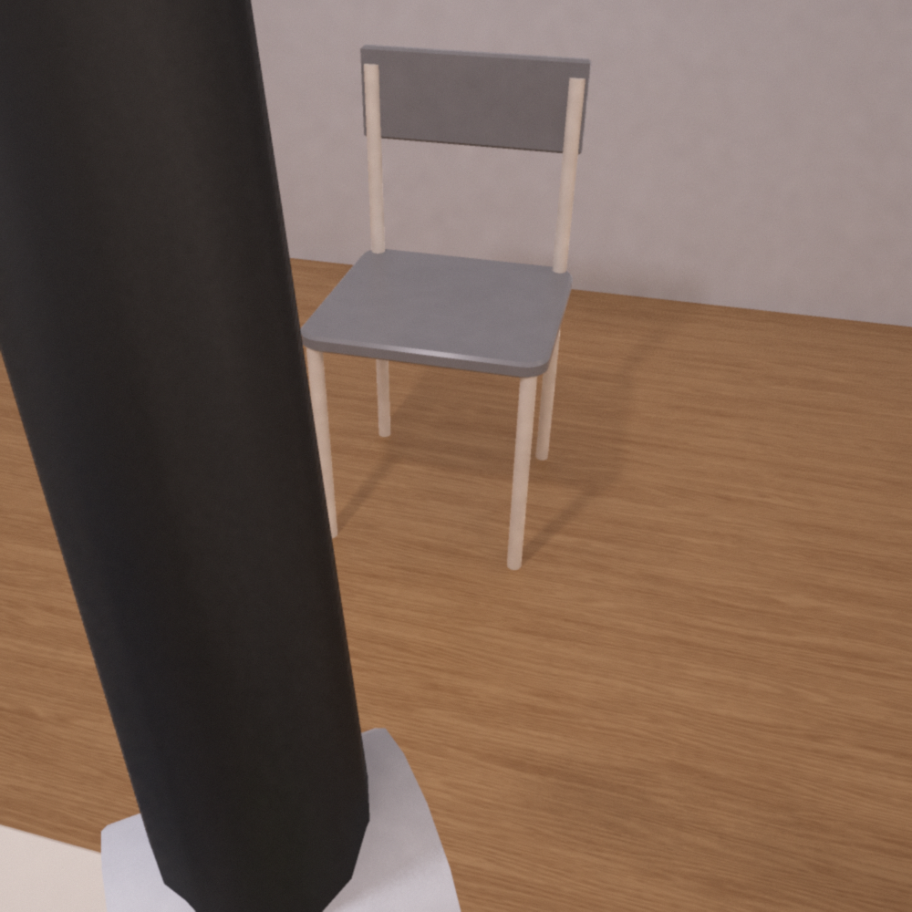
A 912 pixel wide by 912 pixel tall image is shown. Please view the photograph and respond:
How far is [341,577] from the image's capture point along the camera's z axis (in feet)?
5.35

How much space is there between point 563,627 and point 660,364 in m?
1.05

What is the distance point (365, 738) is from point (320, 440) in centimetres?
128.0

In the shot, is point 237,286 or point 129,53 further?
point 237,286

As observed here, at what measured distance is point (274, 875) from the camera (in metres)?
0.26

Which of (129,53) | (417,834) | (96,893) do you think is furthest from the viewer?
(96,893)

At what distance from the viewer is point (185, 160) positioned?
18.2 cm

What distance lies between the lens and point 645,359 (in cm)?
236.2

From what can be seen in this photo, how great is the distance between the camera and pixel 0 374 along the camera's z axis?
87.84 inches

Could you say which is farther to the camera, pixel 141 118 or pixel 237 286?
pixel 237 286

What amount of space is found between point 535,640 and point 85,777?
2.470ft

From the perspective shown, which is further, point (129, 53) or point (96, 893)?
point (96, 893)

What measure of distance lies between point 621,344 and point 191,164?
232.7cm

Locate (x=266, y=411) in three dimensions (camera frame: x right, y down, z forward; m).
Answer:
(-0.048, -0.011, 0.213)

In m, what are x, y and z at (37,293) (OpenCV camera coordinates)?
(-0.091, -0.036, 0.186)

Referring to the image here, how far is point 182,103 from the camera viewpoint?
0.587 ft

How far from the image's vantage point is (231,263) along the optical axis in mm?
196

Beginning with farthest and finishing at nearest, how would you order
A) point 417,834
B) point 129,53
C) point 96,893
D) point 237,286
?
1. point 96,893
2. point 417,834
3. point 237,286
4. point 129,53

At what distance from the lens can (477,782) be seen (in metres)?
1.28

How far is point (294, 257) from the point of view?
9.516ft

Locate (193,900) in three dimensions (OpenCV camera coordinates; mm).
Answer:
(-82, 139, 266)

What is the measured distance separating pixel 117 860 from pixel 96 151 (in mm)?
226

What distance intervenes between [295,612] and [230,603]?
21 millimetres
